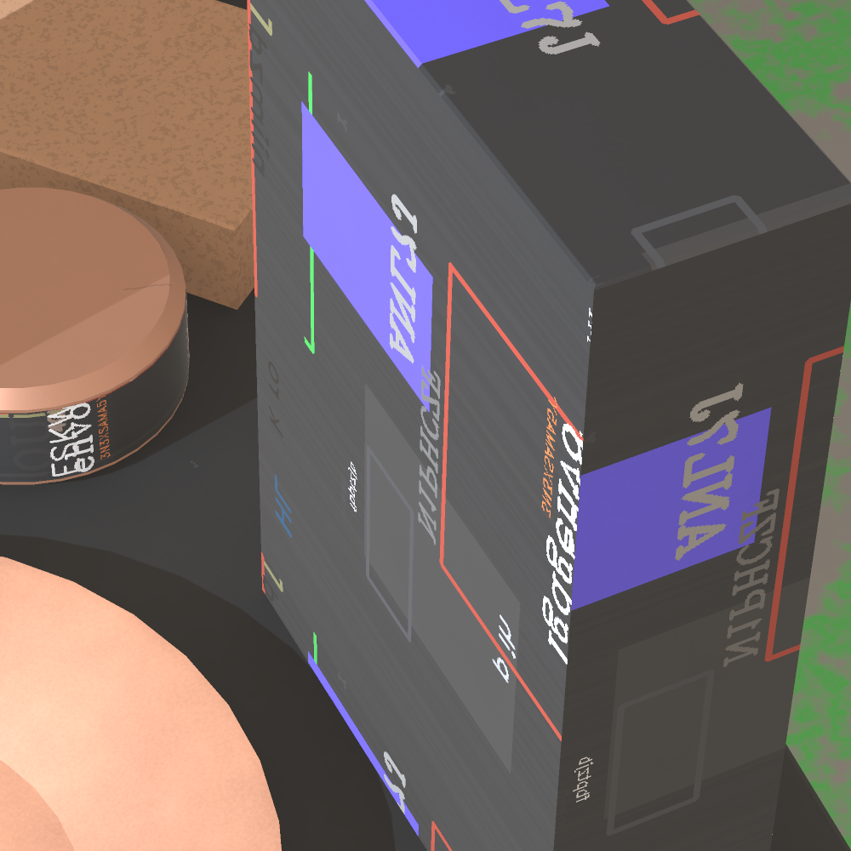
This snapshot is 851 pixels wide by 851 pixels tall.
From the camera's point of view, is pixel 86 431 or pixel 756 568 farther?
pixel 86 431

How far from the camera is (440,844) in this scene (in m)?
0.77

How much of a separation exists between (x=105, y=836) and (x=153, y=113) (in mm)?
235

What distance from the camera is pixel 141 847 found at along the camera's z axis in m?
0.77

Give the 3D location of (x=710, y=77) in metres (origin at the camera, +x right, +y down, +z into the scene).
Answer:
(0.054, -0.066, 0.630)

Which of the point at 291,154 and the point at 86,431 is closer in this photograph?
the point at 291,154

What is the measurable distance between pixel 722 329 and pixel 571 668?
86 millimetres

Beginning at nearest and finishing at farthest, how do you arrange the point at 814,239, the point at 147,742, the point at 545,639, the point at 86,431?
1. the point at 814,239
2. the point at 545,639
3. the point at 147,742
4. the point at 86,431

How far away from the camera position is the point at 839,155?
6.892 feet

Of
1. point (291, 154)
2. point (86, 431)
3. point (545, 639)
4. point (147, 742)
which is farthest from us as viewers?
point (86, 431)

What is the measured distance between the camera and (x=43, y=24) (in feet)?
3.12

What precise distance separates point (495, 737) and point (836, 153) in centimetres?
143.0

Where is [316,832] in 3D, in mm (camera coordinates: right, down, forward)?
(-26, 96, 788)

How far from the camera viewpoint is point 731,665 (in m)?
0.69

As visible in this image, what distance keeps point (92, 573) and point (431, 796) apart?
125 millimetres

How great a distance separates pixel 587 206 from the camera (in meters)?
0.60

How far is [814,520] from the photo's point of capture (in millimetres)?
667

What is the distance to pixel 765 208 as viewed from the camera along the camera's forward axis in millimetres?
604

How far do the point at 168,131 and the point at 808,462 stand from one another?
31.6 centimetres

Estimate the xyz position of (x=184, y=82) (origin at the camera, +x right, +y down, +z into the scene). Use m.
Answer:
(-0.068, -0.096, 0.935)

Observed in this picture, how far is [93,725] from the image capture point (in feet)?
2.61

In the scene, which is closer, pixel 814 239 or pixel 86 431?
pixel 814 239

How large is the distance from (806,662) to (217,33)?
923 mm
